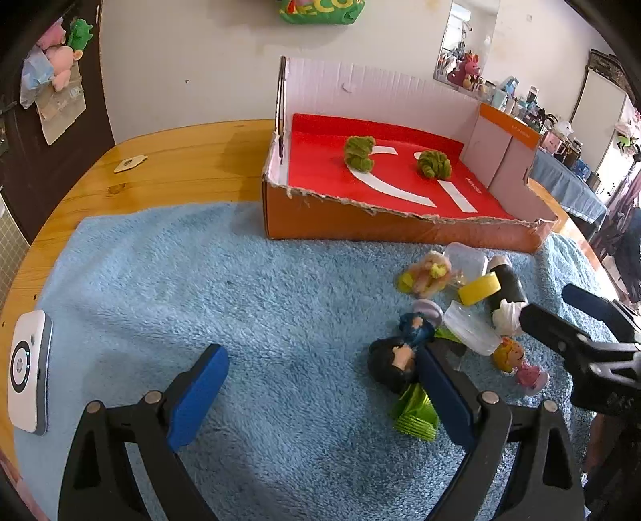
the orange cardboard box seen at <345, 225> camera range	15 centimeters
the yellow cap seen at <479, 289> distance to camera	13 centimeters
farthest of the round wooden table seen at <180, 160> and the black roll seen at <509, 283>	The round wooden table
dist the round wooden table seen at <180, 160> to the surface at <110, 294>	20 centimeters
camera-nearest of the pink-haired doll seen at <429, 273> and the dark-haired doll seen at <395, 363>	The dark-haired doll
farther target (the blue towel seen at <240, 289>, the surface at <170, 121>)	The surface at <170, 121>
